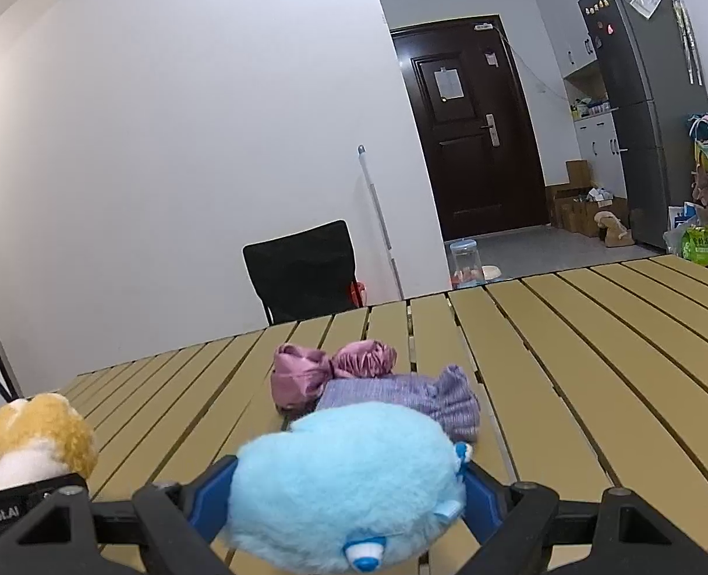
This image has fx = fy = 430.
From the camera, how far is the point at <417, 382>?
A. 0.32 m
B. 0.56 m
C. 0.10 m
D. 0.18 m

A

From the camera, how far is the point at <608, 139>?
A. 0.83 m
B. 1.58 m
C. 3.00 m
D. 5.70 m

C

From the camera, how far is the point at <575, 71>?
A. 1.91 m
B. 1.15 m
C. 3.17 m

C

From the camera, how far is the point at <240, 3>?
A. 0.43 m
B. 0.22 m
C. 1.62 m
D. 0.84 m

C

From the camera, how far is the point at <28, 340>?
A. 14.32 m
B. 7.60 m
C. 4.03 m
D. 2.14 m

D

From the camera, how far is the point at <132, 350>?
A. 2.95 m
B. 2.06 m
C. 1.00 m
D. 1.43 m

B

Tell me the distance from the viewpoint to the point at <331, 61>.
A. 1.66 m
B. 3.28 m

A

